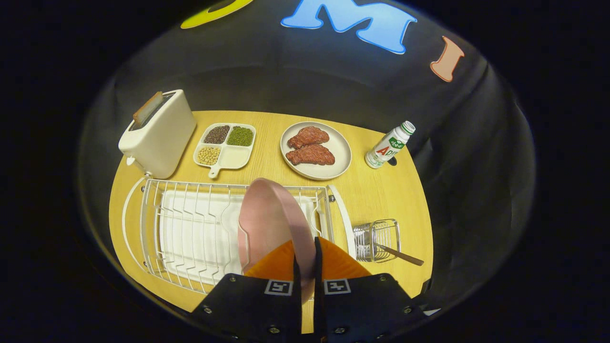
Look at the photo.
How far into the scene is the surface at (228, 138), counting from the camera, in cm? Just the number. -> 36.7
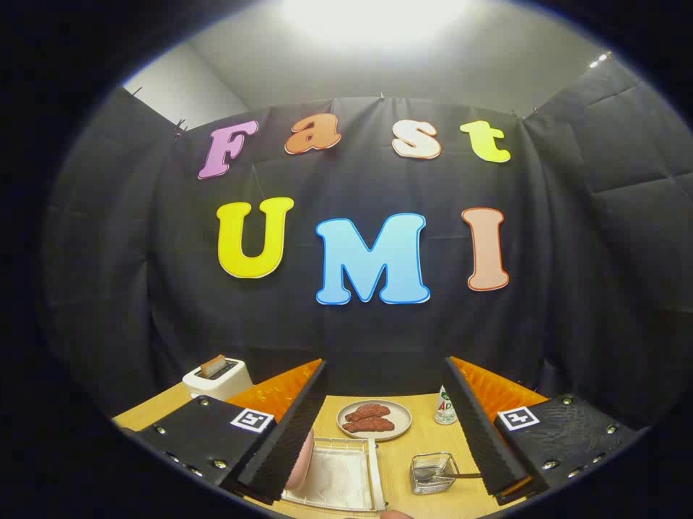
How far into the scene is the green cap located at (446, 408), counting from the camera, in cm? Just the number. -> 41.0
